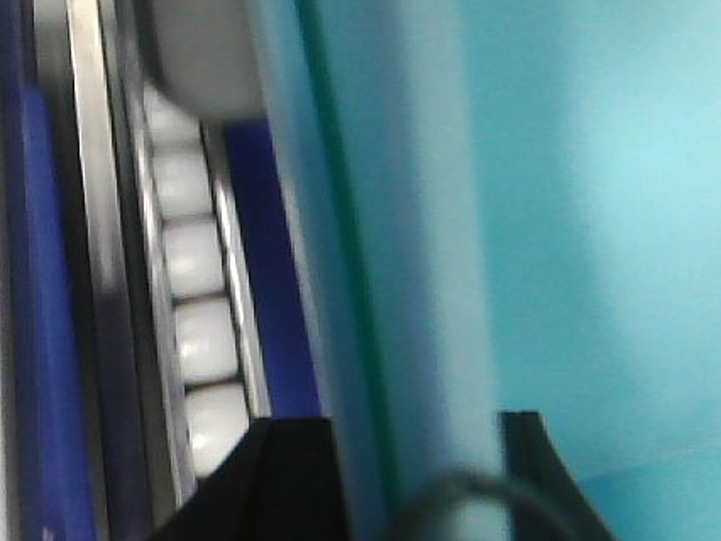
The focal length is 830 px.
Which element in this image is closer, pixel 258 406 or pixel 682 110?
pixel 682 110

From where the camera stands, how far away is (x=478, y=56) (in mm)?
193

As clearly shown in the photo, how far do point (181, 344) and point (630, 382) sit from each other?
17.5 cm

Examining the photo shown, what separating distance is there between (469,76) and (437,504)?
139 mm

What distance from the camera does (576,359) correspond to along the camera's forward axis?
0.21m

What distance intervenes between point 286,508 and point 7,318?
0.738 feet

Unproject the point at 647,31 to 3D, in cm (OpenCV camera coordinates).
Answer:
(7.0, -5.9, 20.1)

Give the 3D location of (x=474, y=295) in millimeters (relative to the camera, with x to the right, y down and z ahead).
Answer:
(9, 2, 66)

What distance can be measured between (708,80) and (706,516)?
0.11 meters

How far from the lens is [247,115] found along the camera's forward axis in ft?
1.03

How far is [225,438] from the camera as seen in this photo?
313mm

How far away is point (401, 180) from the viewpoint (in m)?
0.06

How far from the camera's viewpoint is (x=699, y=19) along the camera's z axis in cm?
20.3

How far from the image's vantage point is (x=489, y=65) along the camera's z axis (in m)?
0.19

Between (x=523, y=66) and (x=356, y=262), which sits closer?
(x=356, y=262)

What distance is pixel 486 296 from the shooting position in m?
0.21

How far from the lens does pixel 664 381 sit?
21.9cm

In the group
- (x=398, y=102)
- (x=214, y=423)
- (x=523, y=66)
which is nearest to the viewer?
(x=398, y=102)

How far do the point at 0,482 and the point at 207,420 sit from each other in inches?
2.95

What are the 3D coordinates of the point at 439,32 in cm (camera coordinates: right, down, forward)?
(0.6, -1.9, 6.6)

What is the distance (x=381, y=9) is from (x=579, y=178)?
15.4 cm

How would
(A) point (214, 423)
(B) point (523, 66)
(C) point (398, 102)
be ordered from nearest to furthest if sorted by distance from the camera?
(C) point (398, 102)
(B) point (523, 66)
(A) point (214, 423)
